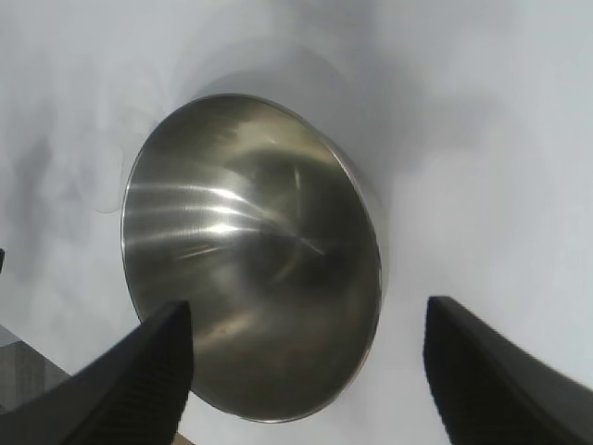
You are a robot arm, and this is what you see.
Find out if the surface at (369, 293) is farther than 74 centimeters from the camera
no
What's the camera depth reading for the surface at (315, 366)?
31.3 centimeters
Compare the surface at (496, 425) with the surface at (34, 173): which one is closer to the camera?
the surface at (496, 425)
How far does the surface at (181, 290) lie from the point of view of this shot?
35.0 centimeters
How far does the surface at (573, 107) lie from the point of view of this shot?
26.9 centimeters
